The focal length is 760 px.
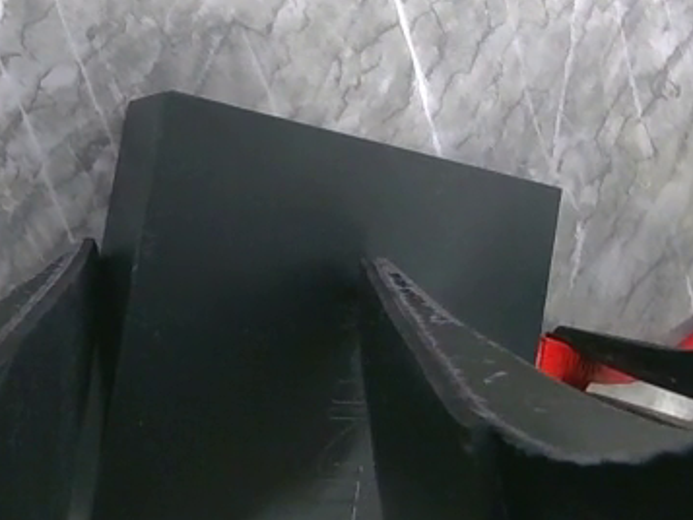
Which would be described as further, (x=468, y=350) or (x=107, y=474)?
(x=107, y=474)

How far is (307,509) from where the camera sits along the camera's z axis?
154mm

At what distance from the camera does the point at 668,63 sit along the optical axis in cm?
23.9

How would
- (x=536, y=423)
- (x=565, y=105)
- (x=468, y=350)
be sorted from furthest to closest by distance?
(x=565, y=105) → (x=468, y=350) → (x=536, y=423)

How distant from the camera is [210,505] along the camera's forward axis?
14.2cm

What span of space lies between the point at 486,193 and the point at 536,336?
1.43 inches

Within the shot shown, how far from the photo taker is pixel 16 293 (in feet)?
0.378

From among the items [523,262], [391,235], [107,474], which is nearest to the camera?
[107,474]

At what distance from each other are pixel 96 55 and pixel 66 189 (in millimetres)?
28

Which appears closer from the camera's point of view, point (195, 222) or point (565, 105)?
point (195, 222)

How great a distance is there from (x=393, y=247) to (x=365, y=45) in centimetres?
5.4

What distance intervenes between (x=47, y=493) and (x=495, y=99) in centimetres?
14.7

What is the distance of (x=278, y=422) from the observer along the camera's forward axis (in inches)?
5.85

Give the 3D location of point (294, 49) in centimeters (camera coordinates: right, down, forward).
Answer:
(-1.2, -4.8, 17.1)

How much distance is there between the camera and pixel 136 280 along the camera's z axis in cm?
13.0

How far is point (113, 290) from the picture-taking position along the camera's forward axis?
0.138 m

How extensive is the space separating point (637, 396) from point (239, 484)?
14.3 cm

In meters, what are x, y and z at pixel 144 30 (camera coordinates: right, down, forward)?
(-0.042, -0.048, 0.152)

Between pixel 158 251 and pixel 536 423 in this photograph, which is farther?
pixel 158 251

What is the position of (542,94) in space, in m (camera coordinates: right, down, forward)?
(0.054, -0.046, 0.212)

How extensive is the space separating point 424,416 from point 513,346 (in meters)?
0.084

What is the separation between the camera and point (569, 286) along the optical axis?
224 millimetres

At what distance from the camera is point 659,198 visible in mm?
241
